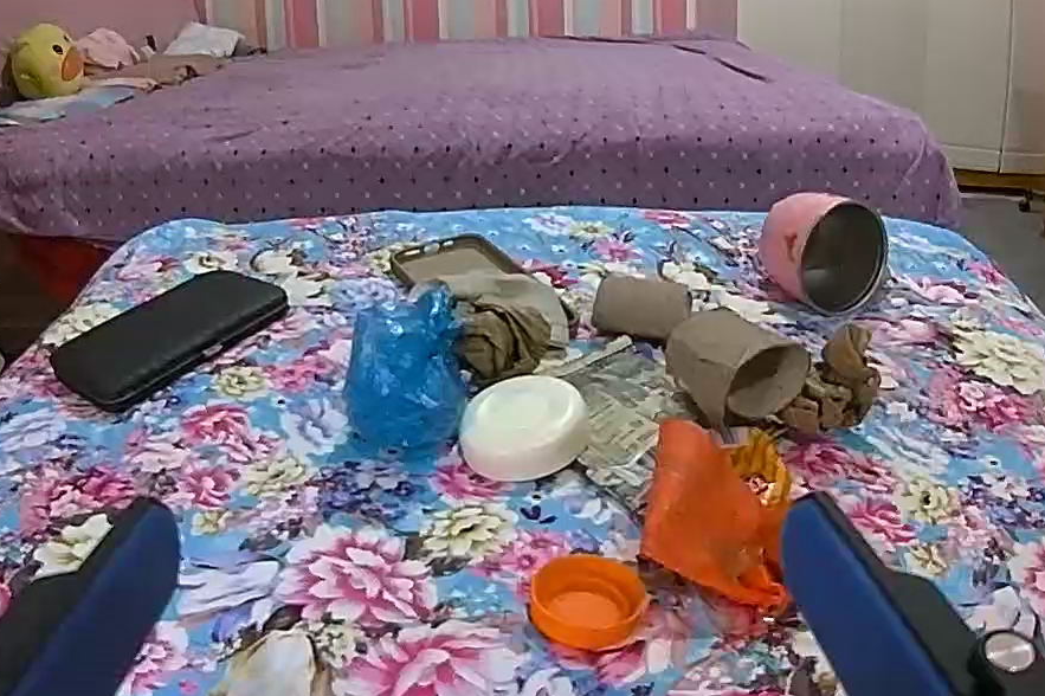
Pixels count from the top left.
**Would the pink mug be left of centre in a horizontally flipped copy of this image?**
yes

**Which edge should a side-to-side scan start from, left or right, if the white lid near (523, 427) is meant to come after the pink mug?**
right

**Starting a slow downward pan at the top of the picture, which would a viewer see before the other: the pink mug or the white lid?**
the pink mug

